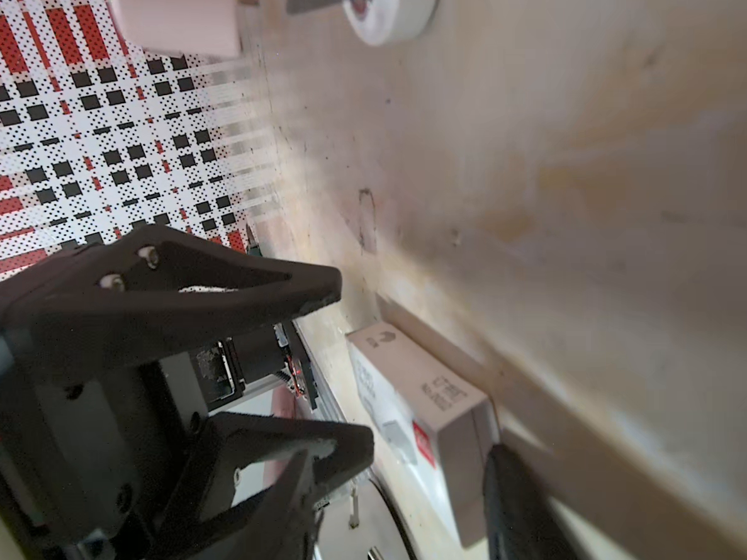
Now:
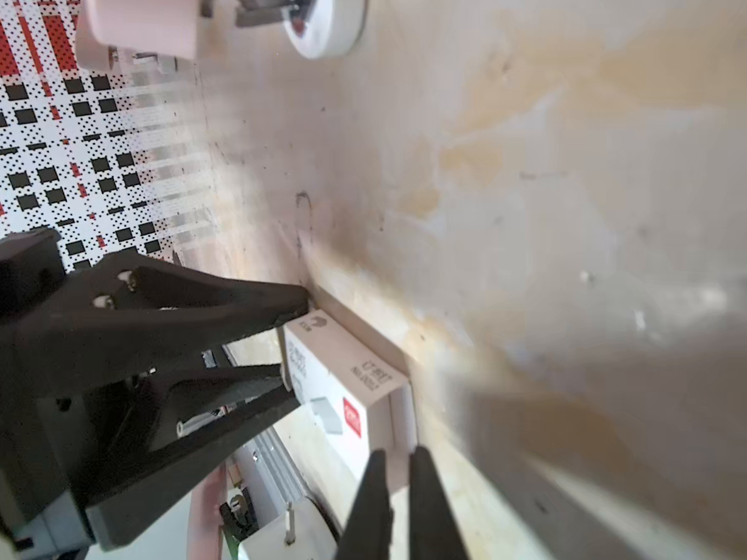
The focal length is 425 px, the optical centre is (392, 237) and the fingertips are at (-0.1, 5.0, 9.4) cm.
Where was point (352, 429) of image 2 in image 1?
[425, 458]
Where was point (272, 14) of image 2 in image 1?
out of view
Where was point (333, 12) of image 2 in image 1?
out of view
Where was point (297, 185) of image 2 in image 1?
[360, 180]
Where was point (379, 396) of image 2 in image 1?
[452, 417]
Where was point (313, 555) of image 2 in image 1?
[376, 543]
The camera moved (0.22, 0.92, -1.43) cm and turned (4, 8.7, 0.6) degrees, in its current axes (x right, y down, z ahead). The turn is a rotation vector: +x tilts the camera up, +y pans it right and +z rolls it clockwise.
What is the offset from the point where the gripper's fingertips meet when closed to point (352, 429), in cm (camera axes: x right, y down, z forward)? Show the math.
In image 1: (425, 458)
Lens distortion: small
With the camera's turn undone = (425, 458) rotated by (-4, -8.7, -0.6) degrees = (363, 497)
Parallax in y = 497 - 429 = 68 px
Pixels from centre = 497 - 237 = 260 px
Depth = (focal length * move down - pixels from centre * move ahead) / parallax = (425 * 0.92 - 260 * (-1.43)) / 68 = (391 - (-371.8)) / 68 = 762.8 / 68 = 11.2 cm
Right of the camera ~ -1.1 cm
Down from the camera ~ 4.8 cm
From the fingertips = (right, down, depth) - fingertips = (-1.1, 4.8, 11.2) - (-0.1, 5.0, 9.4) = (-1.0, -0.2, 1.8) cm
If I closed now, would that point be between the fingertips? no
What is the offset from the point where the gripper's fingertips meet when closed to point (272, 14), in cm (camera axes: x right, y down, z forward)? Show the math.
In image 1: out of view, so can't triangulate
Estimated depth ~ 8.7 cm
Right of the camera ~ -2.5 cm
Down from the camera ~ -4.3 cm
From the fingertips = (right, down, depth) - fingertips = (-2.5, -4.3, 8.7) - (-0.1, 5.0, 9.4) = (-2.4, -9.3, -0.7) cm
If I closed now, would that point be between the fingertips? no
